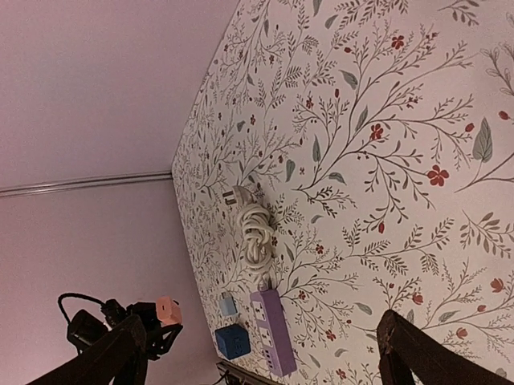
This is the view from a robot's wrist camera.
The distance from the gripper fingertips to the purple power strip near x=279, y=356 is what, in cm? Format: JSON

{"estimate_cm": 37.8}

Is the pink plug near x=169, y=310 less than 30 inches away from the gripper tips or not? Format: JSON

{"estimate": true}

